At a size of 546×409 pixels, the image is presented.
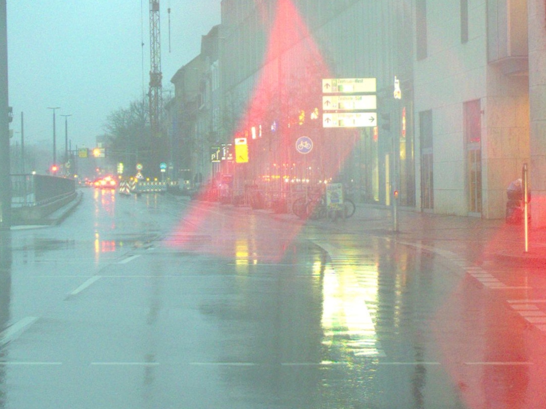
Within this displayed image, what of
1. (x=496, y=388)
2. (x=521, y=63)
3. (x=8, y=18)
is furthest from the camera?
(x=521, y=63)

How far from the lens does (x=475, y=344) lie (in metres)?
56.4

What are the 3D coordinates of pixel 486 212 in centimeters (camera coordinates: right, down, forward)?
(664, 23, 5424)

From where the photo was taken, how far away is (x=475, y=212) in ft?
179

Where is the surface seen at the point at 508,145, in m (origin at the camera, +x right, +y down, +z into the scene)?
(6.92, -1.71, 51.22)

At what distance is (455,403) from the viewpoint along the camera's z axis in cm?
5652

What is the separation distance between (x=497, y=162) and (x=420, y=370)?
27.3ft

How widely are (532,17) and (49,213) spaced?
15.5m

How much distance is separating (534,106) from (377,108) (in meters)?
7.06

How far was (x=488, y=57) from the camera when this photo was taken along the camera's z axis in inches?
2085

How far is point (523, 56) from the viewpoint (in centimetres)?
4854

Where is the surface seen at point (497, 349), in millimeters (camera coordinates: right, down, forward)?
(6607, 4254, 51476)

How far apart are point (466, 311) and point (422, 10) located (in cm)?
983

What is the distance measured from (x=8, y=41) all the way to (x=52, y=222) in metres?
6.48

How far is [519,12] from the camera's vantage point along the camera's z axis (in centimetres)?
4864

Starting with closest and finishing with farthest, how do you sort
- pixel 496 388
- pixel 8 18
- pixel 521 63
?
pixel 8 18, pixel 496 388, pixel 521 63

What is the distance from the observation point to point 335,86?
62222 millimetres

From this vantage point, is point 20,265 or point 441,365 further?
point 441,365

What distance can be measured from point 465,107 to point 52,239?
46.1 feet

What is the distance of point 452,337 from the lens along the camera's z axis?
56678 millimetres

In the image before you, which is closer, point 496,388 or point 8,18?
point 8,18

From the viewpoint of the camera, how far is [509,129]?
51.2 m
